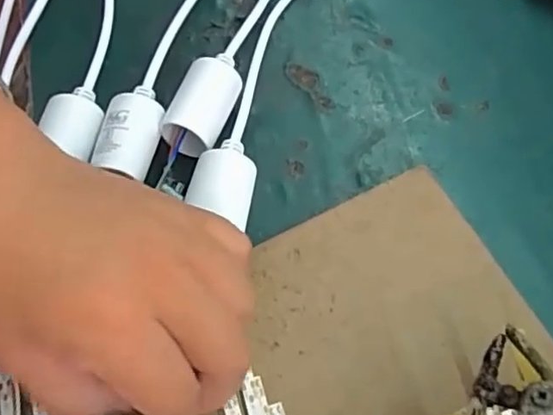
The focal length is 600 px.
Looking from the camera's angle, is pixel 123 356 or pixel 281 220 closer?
pixel 123 356

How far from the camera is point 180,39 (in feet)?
1.052

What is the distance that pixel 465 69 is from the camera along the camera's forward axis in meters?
0.327

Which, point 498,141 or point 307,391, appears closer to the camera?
point 307,391

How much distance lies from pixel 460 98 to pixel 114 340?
21.8 centimetres

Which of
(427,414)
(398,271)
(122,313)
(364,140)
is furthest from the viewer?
(364,140)

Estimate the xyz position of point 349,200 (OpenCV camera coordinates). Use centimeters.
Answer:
(3.5, -0.4, 29.0)

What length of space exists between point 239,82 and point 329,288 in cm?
11.0

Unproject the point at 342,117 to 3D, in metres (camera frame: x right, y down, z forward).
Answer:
(0.035, -0.047, 0.312)

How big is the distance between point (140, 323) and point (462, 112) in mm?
203

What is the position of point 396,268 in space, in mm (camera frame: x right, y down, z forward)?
(55, 28, 276)

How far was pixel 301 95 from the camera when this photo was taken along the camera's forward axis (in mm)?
318

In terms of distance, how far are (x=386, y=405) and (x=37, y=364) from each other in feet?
0.445

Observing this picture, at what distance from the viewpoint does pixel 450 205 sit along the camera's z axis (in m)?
0.288

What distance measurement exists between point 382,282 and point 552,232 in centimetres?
9.0

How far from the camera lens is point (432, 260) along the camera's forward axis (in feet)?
0.906

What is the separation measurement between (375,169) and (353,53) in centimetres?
7.2

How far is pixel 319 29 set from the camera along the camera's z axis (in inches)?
13.25

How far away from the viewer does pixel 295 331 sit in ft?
0.869

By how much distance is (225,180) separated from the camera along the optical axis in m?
0.275

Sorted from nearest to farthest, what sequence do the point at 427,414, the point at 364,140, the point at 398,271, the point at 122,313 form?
the point at 122,313
the point at 427,414
the point at 398,271
the point at 364,140

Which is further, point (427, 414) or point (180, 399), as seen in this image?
point (427, 414)

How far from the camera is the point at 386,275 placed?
0.901 feet
